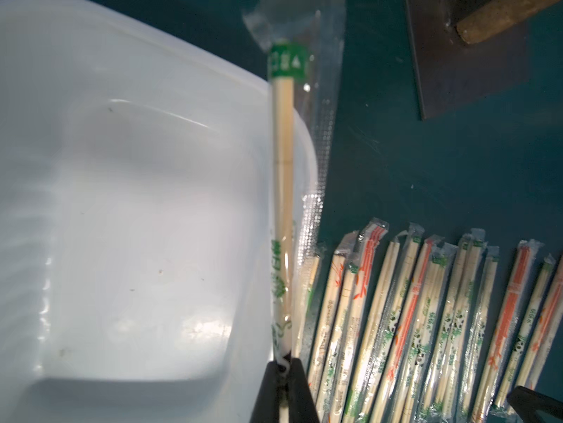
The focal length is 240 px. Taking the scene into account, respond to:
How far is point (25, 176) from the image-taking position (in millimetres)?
149

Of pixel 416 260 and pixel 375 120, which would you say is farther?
pixel 416 260

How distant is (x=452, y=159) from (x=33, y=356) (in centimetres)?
38.2

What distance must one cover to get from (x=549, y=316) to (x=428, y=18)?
392 millimetres

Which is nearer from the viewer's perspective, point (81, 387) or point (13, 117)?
point (13, 117)

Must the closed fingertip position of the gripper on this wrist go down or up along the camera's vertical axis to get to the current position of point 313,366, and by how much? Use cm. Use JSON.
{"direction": "down", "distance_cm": 8.6}

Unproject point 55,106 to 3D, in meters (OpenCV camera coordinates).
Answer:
(-0.138, -0.060, 0.148)

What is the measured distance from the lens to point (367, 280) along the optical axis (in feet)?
0.744

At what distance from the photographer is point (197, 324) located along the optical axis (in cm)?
19.0

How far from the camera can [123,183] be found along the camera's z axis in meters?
0.164

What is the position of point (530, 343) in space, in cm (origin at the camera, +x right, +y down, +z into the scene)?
(34.9, 17.3, 31.9)

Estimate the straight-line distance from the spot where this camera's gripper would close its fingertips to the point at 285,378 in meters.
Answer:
0.014

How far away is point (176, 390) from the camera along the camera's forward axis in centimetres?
19.1

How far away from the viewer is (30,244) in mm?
153

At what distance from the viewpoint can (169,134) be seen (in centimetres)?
16.9

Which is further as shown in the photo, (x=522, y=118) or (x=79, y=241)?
(x=522, y=118)

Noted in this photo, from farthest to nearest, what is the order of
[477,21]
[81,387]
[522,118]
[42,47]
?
[522,118] > [477,21] > [81,387] > [42,47]

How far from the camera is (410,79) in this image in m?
0.216

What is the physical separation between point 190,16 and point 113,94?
0.071m

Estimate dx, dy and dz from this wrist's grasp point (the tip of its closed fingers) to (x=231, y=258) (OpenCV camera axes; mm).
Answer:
(-42, -19, 98)

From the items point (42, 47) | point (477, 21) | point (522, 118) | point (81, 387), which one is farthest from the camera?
point (522, 118)

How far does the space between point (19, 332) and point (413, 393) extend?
0.372m

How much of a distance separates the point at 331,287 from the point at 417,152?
146 millimetres

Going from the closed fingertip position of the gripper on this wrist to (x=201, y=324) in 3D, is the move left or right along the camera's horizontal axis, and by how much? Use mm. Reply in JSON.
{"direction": "left", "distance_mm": 67}

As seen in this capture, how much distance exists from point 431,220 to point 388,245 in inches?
2.15

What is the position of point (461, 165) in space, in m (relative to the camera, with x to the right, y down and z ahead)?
(0.186, -0.044, 0.244)

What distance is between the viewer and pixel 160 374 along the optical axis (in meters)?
0.186
